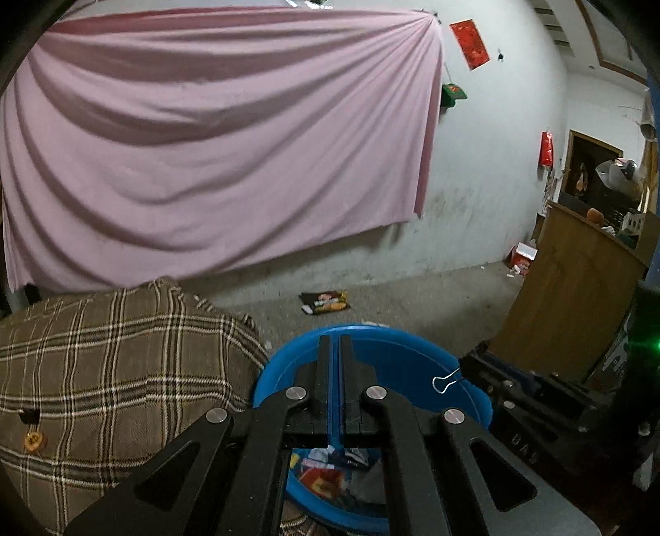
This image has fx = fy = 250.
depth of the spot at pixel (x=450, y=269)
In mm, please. 1698 millimetres
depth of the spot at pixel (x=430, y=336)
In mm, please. 1048 millimetres
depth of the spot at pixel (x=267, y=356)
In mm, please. 256 millimetres
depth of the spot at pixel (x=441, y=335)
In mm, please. 1067 millimetres
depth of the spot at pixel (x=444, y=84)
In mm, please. 873 millimetres
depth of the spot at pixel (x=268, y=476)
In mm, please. 45 millimetres
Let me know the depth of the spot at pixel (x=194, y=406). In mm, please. 153 millimetres
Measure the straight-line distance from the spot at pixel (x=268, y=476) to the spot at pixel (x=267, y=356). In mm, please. 221 millimetres
